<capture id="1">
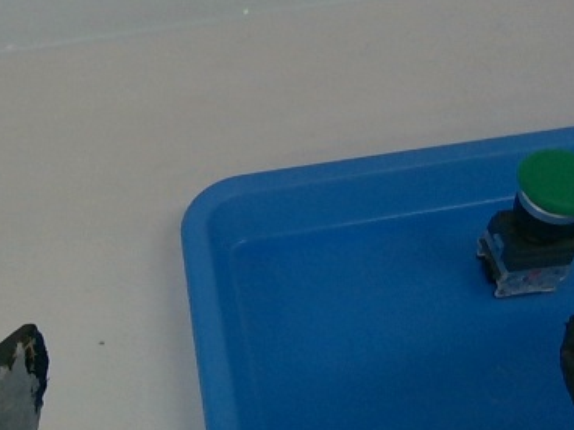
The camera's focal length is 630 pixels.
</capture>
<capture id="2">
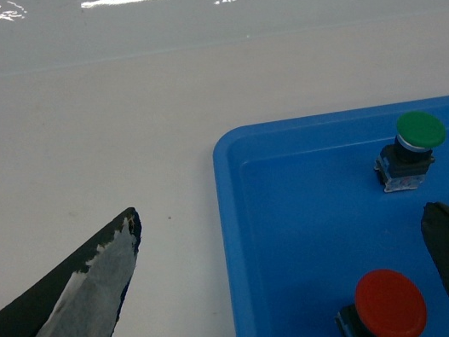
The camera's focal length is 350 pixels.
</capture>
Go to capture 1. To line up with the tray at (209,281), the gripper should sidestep left.
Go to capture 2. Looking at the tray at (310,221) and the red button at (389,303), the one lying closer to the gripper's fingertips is the red button.
